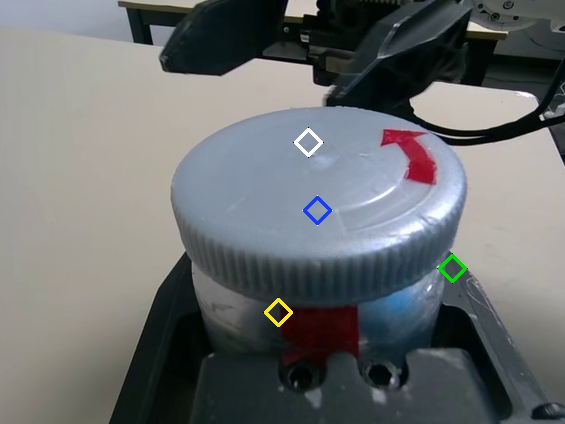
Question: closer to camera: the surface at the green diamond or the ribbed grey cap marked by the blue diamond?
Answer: the ribbed grey cap marked by the blue diamond

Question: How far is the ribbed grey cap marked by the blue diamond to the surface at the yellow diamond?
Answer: about 0.020 m

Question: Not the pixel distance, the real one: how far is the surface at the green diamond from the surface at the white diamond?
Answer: about 0.046 m

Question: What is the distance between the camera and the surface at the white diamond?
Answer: about 0.080 m

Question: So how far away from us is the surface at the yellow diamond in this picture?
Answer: about 0.064 m

